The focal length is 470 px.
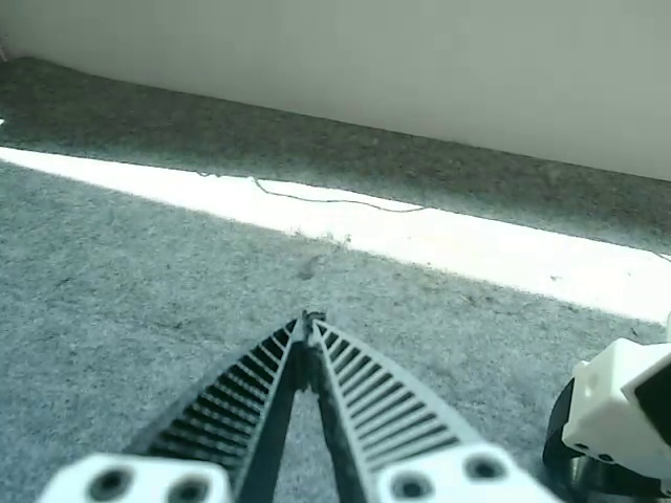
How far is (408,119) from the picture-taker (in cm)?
49.1

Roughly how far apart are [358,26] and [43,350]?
36.7 cm

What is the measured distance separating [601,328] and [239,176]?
30.8cm

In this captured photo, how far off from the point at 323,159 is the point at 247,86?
13.3 centimetres

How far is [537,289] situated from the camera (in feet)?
1.15

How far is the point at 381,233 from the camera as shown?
1.251 ft

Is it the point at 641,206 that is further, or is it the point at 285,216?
the point at 641,206

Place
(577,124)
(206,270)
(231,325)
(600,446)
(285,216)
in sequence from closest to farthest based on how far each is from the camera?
1. (600,446)
2. (231,325)
3. (206,270)
4. (285,216)
5. (577,124)

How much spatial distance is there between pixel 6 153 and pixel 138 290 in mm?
216

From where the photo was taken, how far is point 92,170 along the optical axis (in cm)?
40.8

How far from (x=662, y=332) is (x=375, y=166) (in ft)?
0.86

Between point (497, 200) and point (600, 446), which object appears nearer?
point (600, 446)

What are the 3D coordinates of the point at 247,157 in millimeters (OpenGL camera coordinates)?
(-82, 87, -442)

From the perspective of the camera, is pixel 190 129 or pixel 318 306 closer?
pixel 318 306

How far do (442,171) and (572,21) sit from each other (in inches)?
6.37

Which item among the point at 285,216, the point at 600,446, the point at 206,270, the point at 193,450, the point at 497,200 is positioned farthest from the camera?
the point at 497,200

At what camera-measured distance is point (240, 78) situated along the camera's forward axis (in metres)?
0.50

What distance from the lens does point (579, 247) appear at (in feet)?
1.27

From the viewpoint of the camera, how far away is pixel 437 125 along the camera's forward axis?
0.49m

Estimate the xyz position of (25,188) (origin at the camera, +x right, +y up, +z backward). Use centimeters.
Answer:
(-25.1, 5.1, -38.4)

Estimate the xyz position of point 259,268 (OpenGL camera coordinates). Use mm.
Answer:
(-55, -13, -341)

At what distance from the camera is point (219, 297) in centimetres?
31.9

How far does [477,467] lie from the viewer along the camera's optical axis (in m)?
0.07
